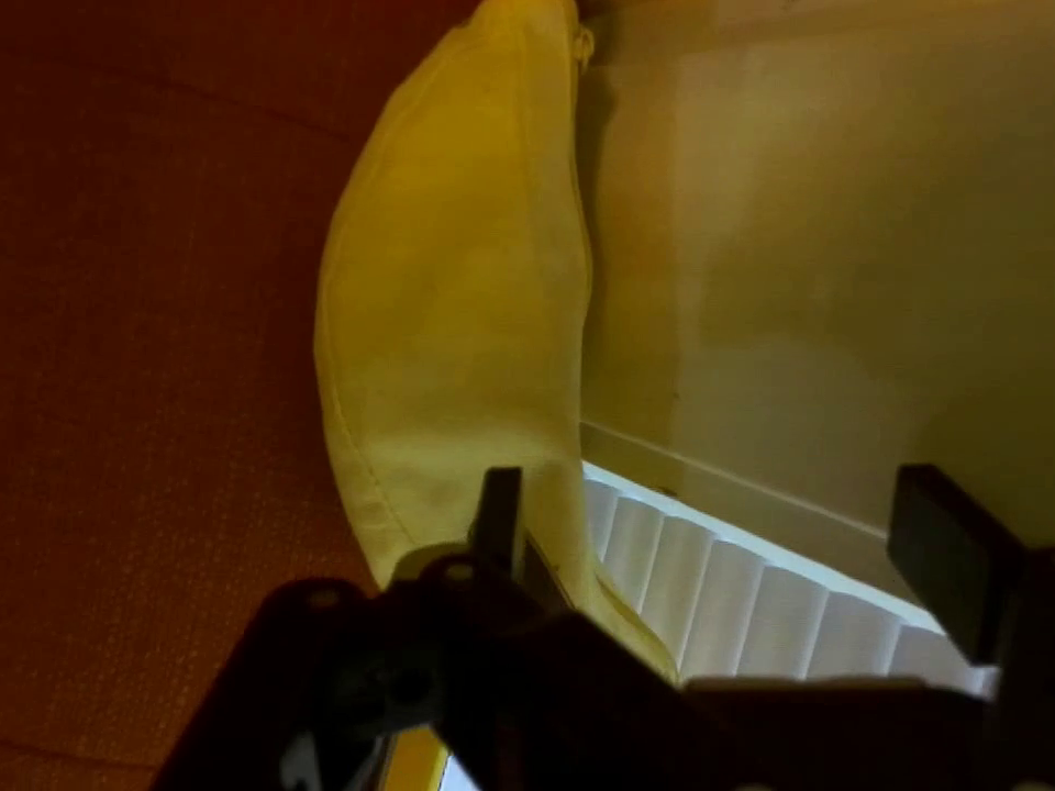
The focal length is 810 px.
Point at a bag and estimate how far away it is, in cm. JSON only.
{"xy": [456, 287], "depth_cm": 19.5}
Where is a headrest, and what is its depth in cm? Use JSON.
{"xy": [100, 331], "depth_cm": 22.1}
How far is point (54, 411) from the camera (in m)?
0.224
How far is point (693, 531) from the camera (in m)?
0.289
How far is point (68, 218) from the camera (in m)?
0.221
